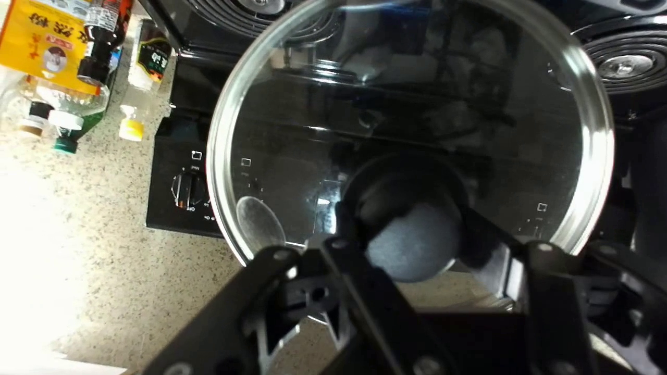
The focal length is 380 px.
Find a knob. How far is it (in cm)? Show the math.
Position in the image: (188, 185)
Edge pixels: (188, 172), (188, 210)
Size in pixels = 210 − 172 = 38 px
Actual size ≈ 5.9 cm
Depth = focal length × actual size / size in pixels = 380 × 5.9 / 38 = 59.0 cm
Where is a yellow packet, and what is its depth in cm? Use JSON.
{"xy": [42, 37], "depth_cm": 51.2}
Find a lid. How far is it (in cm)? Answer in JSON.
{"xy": [65, 120], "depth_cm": 55.8}
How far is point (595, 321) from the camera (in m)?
0.118
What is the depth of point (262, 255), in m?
0.117
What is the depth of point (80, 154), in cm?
72.2
